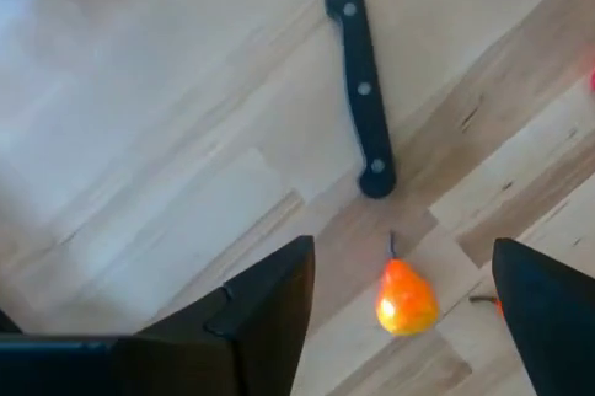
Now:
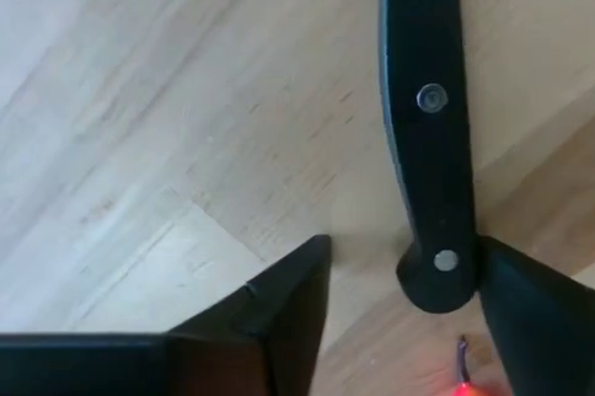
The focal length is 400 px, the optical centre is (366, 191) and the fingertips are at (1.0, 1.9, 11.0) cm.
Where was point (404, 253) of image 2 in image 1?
[357, 175]
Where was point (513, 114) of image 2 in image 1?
[404, 103]
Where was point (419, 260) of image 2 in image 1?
[366, 169]
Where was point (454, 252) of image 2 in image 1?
[381, 160]
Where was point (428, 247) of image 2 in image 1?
[369, 161]
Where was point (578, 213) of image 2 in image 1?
[442, 155]
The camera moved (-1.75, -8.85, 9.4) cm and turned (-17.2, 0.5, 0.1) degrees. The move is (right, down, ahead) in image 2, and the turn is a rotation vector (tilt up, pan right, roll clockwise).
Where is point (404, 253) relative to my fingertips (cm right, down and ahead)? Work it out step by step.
Match in image 1: (357, 175)
Lens distortion: small
Corrected for the turn = (357, 175) rotated by (17.2, -0.5, -0.1) degrees = (353, 49)
Parallax in y = 49 - 253 = -204 px
Pixels from centre = 49 - 191 = -142 px
Depth = (focal length * move down - pixels from centre * move ahead) / parallax = (400 * (-8.85) - (-142) * 9.4) / (-204) = (-3540 - (-1334.8)) / (-204) = -2205.2 / (-204) = 10.8 cm
Right of the camera = (x - centre x) * depth / focal length = (404 - 366) * 10.8 / 400 = 1.0 cm
Down from the camera = (y - centre y) * depth / focal length = (253 - 191) * 10.8 / 400 = 1.7 cm
From the fingertips = (right, down, depth) - fingertips = (1.0, 1.7, 10.8) - (1.0, 1.9, 11.0) = (0.0, -0.2, -0.2) cm
Is that point where the fingertips would close? yes
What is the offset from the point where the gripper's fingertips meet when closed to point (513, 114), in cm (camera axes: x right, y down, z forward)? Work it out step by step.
Match in image 1: (404, 103)
Lens distortion: small
Corrected for the turn = (404, 103) rotated by (17.2, -0.5, -0.1) degrees = (405, -36)
Parallax in y = -36 - 114 = -150 px
Pixels from centre = -36 - 191 = -227 px
Depth = (focal length * move down - pixels from centre * move ahead) / parallax = (400 * (-8.85) - (-227) * 9.4) / (-150) = (-3540 - (-2133.8)) / (-150) = -1406.2 / (-150) = 9.4 cm
Right of the camera = (x - centre x) * depth / focal length = (513 - 366) * 9.4 / 400 = 3.5 cm
Down from the camera = (y - centre y) * depth / focal length = (114 - 191) * 9.4 / 400 = -1.8 cm
From the fingertips = (right, down, depth) - fingertips = (3.5, -1.8, 9.4) - (1.0, 1.9, 11.0) = (2.5, -3.7, -1.6) cm
Is that point where the fingertips would close? no
